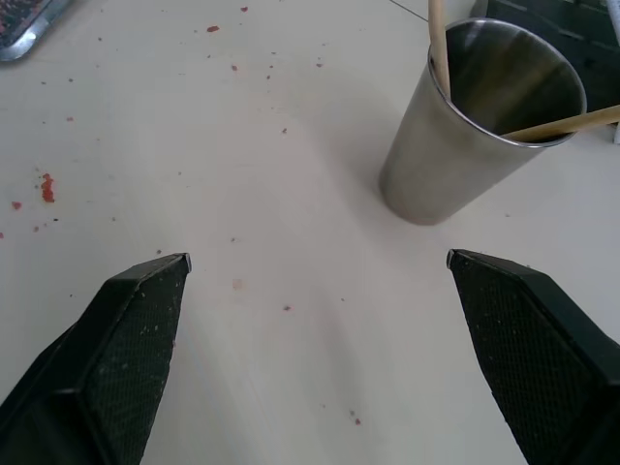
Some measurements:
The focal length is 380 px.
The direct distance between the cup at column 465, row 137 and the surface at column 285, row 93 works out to 133 millimeters.
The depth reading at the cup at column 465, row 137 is 155 millimeters.
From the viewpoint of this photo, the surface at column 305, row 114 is 244 millimeters away.
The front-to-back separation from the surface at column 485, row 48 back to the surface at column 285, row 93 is 70 millimeters.
